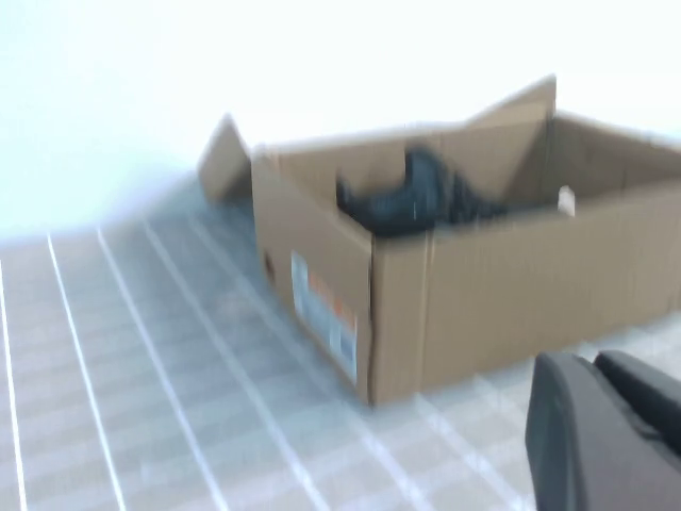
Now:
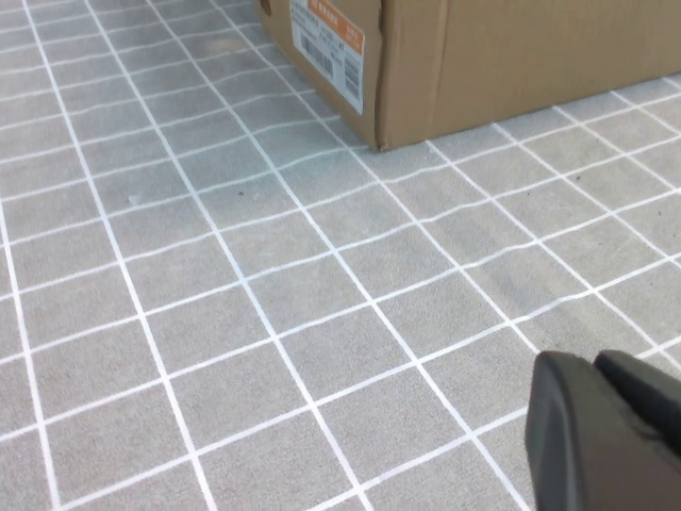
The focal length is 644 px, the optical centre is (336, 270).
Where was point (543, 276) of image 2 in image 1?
out of view
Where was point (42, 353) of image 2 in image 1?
out of view
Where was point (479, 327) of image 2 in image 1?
out of view
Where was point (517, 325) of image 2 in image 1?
out of view
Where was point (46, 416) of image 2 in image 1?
out of view
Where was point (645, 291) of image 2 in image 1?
out of view
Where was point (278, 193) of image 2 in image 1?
[278, 452]
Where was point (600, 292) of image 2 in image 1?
out of view
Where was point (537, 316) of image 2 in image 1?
out of view
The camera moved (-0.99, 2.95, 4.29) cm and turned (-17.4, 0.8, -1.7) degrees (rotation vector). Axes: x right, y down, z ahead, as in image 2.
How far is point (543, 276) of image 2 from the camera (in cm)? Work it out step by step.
Match in image 1: out of view, so can't triangulate
Estimated depth ≈ 31.3 cm
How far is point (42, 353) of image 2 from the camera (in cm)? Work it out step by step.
Match in image 1: out of view, so can't triangulate
Estimated depth ≈ 28.3 cm
